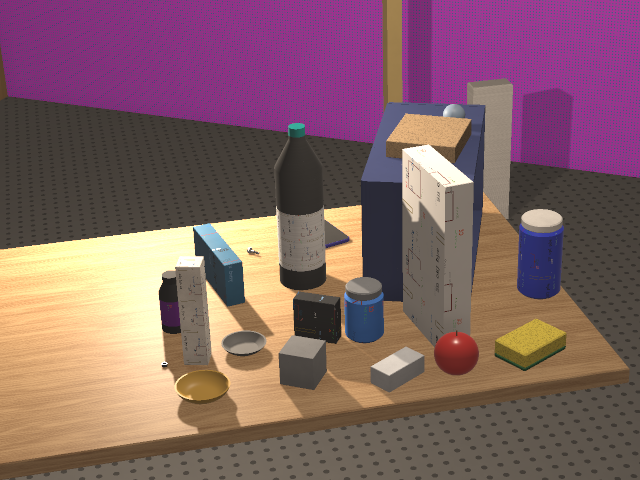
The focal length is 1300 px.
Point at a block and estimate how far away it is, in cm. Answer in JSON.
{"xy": [302, 362], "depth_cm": 210.4}
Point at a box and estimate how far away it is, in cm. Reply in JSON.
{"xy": [193, 310], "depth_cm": 215.3}
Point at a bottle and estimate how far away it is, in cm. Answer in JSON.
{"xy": [300, 213], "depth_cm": 235.5}
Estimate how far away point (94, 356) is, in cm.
223.7
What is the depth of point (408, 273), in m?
2.281
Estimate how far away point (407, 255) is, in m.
2.269
